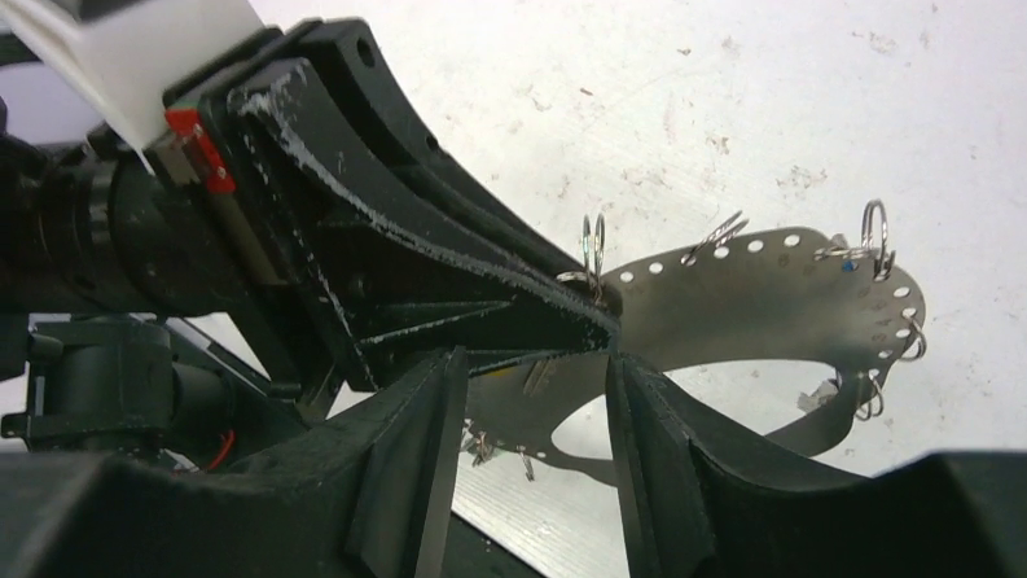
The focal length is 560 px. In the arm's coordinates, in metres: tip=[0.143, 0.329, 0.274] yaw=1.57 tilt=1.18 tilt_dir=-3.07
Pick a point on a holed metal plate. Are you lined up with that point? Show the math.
Holed metal plate: at (756, 302)
Going straight down, the gripper lands at: (565, 394)
Error right in the picture ≈ 0.064 m
Error up in the picture ≈ 0.020 m
Picture right, in the arm's axes = (cos(yaw), sin(yaw)) = (cos(1.57), sin(1.57)) = (0.001, 1.000)
Picture up, in the arm's axes = (-sin(yaw), cos(yaw)) = (-1.000, 0.001)
Move = error right * picture right + error up * picture up = 0.064 * (0.001, 1.000) + 0.020 * (-1.000, 0.001) = (-0.020, 0.064) m
Target = tip + move = (0.143, 0.329) + (-0.020, 0.064) = (0.123, 0.393) m
Distance to move = sqrt((-0.020)^2 + 0.064^2) = 0.067 m
Lined up (within 0.02 m)? 0.067 >= 0.02, so no
